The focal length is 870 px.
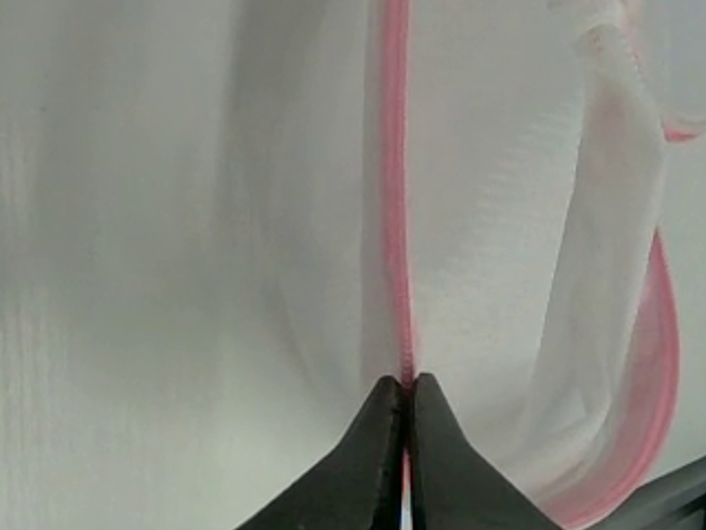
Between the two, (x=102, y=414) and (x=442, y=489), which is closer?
(x=442, y=489)

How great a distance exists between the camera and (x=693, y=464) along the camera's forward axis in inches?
17.61

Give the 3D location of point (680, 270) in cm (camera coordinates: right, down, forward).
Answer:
(15.3, 0.3, 39.4)

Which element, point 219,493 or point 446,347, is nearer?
point 219,493

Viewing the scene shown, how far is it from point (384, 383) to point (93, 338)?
9.0cm

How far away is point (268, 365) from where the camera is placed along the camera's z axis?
235mm

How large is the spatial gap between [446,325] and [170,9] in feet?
0.407

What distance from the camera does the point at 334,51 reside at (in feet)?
0.769

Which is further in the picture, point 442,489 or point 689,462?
point 689,462

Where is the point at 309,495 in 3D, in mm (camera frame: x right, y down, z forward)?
(-4, 25, 92)

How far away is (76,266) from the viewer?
0.195 meters

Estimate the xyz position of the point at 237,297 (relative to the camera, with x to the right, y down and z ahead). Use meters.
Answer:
(-0.029, 0.008, 0.225)

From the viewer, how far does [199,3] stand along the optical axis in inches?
8.06

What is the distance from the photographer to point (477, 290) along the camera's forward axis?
0.273m

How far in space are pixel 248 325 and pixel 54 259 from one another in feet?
0.184

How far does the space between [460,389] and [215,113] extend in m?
0.115

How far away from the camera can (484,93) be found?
0.254 metres

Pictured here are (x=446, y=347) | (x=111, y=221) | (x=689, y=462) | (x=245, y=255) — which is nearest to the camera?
(x=111, y=221)

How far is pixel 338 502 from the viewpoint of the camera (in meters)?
0.090

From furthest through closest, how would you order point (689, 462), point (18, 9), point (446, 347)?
point (689, 462), point (446, 347), point (18, 9)

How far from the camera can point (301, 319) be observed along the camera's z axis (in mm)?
241

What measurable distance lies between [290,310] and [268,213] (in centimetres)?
2.8

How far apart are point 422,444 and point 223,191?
0.407 ft
